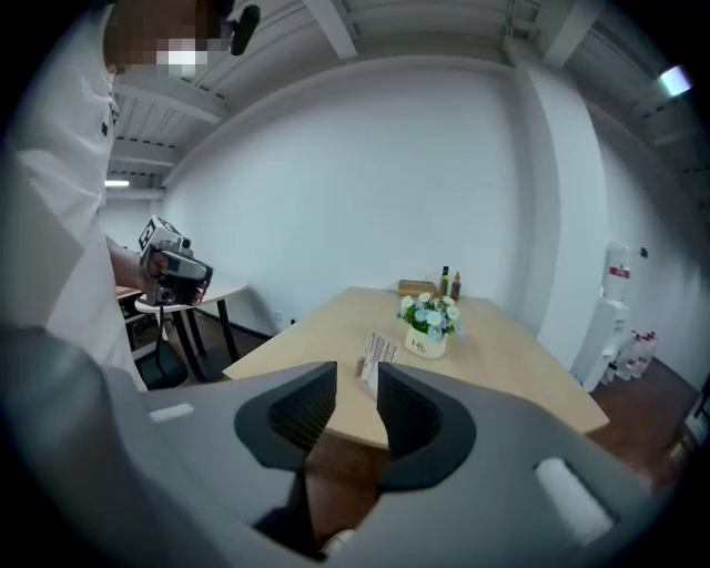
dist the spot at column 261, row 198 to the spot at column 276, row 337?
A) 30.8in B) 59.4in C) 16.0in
B) 59.4in
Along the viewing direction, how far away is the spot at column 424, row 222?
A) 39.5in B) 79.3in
A) 39.5in
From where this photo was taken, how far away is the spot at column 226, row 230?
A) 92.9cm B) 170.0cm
B) 170.0cm
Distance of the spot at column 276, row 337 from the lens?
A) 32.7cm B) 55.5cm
B) 55.5cm
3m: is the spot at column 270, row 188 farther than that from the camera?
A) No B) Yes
A) No
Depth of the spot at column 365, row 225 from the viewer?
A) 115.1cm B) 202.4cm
A) 115.1cm
